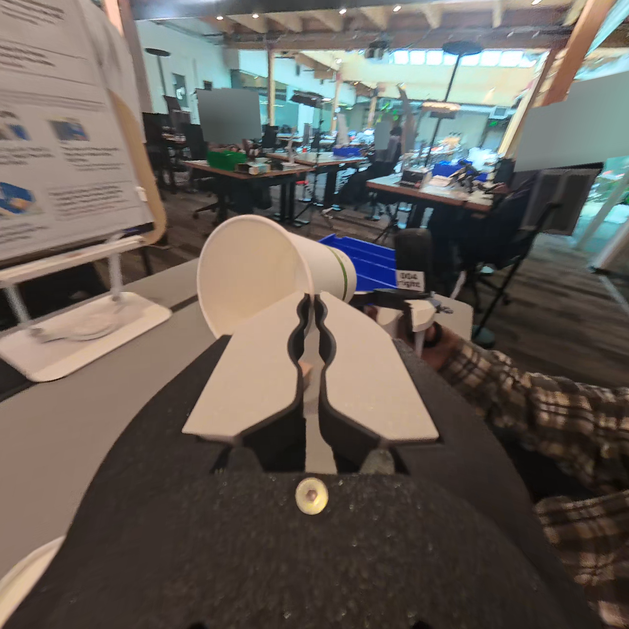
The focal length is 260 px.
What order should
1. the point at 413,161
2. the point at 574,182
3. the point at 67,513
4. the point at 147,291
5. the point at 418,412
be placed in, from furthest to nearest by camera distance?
the point at 413,161
the point at 574,182
the point at 147,291
the point at 67,513
the point at 418,412

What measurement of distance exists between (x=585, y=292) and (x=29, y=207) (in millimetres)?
3909

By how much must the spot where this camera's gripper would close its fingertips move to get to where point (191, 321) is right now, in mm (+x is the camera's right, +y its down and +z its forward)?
(-253, 24, 401)

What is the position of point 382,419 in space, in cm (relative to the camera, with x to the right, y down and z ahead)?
(1.7, 2.7, 6.7)

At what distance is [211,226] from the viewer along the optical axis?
10.354ft

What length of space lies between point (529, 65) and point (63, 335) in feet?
25.542

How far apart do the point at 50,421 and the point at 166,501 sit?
45.2 cm

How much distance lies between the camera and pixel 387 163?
3705mm

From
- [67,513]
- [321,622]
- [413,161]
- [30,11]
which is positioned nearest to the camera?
[321,622]

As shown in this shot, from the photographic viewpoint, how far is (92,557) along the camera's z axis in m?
0.044

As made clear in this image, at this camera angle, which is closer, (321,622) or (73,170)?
(321,622)

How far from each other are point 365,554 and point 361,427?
0.085 ft

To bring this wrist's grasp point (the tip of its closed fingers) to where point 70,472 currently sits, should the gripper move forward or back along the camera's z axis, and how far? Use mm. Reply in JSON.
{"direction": "forward", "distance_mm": 158}

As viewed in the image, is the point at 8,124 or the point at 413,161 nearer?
the point at 8,124

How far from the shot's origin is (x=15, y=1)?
30.5 cm

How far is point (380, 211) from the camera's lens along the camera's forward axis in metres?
4.576

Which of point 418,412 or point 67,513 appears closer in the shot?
point 418,412

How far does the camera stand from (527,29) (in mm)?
4804

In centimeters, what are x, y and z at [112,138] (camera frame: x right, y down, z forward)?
(-31.5, -27.4, 41.1)

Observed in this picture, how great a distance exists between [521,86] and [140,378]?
24.669ft

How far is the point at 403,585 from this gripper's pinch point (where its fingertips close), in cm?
11.6

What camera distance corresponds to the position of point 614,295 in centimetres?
268.6

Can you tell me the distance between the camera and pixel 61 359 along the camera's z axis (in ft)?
1.395

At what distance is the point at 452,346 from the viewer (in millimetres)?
348

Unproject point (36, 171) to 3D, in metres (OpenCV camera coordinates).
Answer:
(-0.362, -0.186, 0.344)

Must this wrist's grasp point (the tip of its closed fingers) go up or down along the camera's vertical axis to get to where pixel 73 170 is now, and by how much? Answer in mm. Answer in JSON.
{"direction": "up", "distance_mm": 195}

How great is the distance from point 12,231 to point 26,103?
157 millimetres
